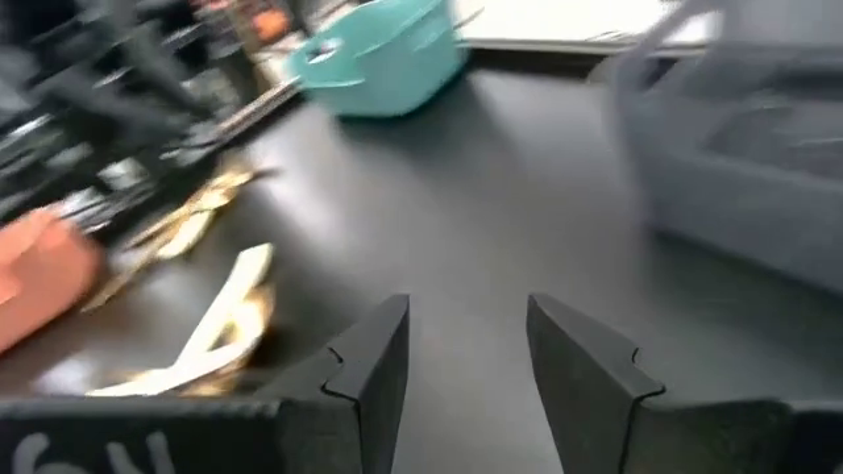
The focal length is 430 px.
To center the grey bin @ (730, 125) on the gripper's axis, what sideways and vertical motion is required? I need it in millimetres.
167 mm to the right / 31 mm up.
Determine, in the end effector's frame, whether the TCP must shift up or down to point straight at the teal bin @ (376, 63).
Up.
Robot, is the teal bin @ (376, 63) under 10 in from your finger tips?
No.
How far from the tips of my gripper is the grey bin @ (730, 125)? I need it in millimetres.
235 mm.
